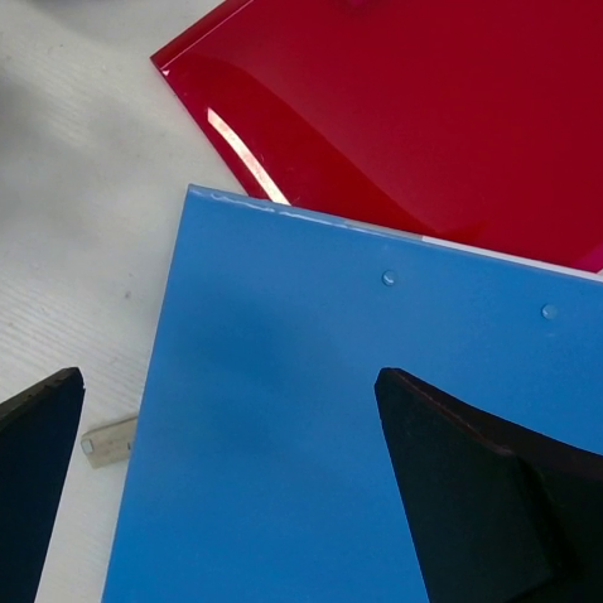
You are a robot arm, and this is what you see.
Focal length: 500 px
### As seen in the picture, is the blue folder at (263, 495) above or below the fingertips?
below

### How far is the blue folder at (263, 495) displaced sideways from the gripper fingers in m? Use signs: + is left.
-0.02

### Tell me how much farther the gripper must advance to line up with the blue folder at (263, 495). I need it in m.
0.02

